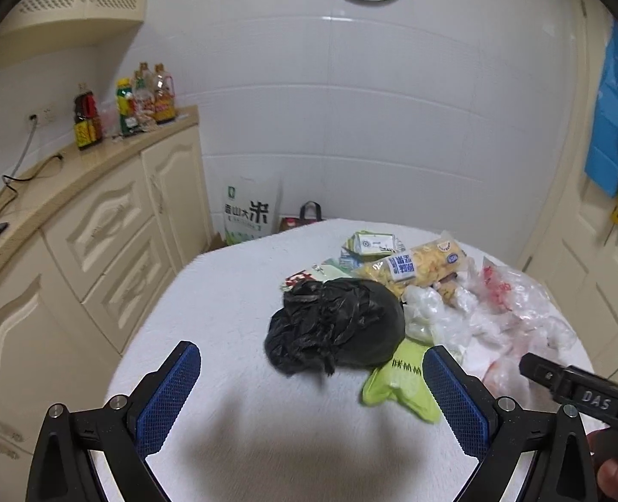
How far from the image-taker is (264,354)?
246 mm

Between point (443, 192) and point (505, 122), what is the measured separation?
1.340 ft

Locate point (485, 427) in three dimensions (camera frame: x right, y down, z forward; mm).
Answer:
(53, 52, 52)

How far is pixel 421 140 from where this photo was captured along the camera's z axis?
0.87 meters

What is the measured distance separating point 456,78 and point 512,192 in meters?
0.51

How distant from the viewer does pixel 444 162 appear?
88.9 centimetres

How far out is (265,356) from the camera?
244 millimetres

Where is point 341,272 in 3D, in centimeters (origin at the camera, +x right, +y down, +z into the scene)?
(4.2, 2.8, 34.4)

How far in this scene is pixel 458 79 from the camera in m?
0.69

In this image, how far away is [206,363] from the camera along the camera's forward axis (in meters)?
0.23

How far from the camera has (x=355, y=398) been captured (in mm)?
210

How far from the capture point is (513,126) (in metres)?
0.70

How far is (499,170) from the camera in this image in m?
0.82

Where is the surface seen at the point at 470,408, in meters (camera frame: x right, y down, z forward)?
(0.052, 0.050, 0.063)
